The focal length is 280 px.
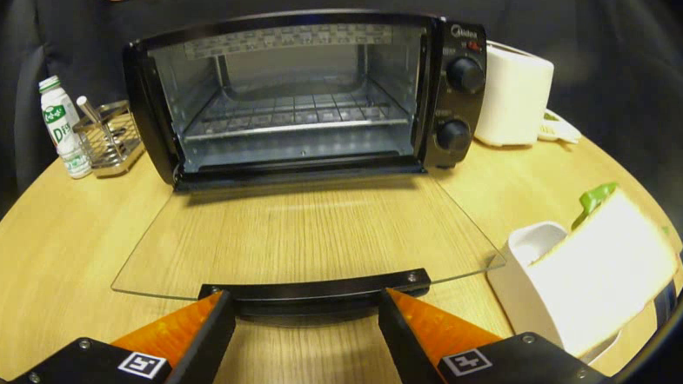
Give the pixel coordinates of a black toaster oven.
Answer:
(304, 96)

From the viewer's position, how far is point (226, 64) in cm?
34.3

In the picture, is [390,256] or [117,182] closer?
[390,256]

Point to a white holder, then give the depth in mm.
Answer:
(535, 266), 172 mm

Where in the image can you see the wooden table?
[43, 266]

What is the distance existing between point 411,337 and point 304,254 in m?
0.136

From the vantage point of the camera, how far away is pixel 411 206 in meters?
0.274

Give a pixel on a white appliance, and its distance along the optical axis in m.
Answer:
(514, 96), 0.305 m

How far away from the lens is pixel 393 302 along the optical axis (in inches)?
5.18

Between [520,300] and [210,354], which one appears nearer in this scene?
[210,354]

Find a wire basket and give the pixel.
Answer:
(112, 136)

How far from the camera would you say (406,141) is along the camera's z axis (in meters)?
0.287

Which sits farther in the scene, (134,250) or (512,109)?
(512,109)

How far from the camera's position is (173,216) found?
24.3cm

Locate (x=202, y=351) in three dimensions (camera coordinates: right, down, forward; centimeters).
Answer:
(-5.1, 7.3, 8.4)

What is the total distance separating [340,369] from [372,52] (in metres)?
0.412

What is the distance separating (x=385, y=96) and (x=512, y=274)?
264 mm

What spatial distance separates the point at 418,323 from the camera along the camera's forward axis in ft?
0.360

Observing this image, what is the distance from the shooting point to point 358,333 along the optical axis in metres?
0.168

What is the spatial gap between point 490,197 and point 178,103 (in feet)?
1.132

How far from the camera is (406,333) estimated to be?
0.104 meters

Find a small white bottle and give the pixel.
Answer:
(62, 126)

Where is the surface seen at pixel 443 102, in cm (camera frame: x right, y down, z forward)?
(9.6, -9.2, 24.1)
